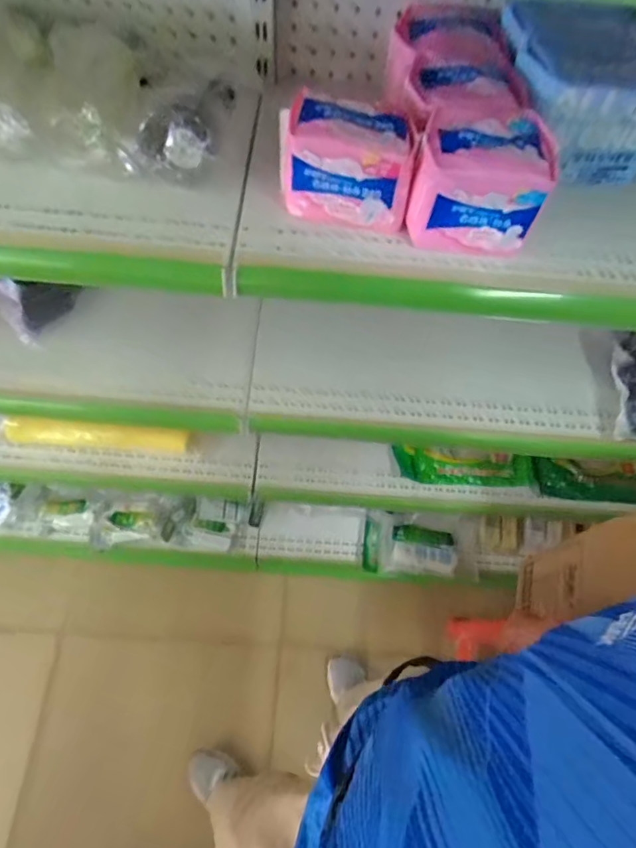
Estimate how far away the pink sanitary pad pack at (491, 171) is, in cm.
51.3
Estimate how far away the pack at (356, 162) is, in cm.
51.6
